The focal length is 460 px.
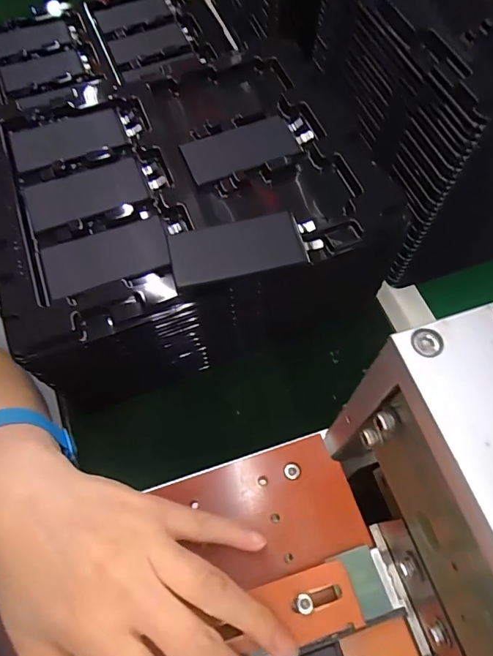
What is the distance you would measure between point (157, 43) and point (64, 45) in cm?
10.4

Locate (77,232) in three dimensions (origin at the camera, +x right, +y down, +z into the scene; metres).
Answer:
(-0.117, -0.067, 0.318)

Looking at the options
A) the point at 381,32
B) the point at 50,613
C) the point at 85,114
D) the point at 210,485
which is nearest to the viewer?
the point at 50,613

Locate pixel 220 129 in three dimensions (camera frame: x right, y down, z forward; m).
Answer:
(-0.020, -0.156, 0.358)

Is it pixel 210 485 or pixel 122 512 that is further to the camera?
pixel 210 485

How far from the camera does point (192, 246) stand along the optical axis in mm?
301

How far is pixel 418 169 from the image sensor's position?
339 mm

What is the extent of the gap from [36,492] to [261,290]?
17.7 centimetres

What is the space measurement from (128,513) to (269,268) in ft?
0.525

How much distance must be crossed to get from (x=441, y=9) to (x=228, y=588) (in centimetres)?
41.0

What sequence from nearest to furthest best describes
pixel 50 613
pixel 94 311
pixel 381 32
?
pixel 50 613, pixel 94 311, pixel 381 32

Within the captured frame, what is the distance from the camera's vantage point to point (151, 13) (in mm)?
550

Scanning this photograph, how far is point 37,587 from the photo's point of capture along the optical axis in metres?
0.204

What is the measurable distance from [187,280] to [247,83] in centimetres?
21.0

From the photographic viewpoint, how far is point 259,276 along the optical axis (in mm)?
294

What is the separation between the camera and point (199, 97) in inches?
15.48

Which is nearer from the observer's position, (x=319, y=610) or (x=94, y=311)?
(x=319, y=610)

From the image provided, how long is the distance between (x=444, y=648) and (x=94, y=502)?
0.168 metres

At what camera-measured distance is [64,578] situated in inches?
7.93

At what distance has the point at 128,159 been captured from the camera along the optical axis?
0.343 m

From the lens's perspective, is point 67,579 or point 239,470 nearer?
point 67,579

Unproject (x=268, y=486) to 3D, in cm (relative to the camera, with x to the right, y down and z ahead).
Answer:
(1.2, 8.8, 25.5)

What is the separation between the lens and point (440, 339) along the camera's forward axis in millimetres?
143
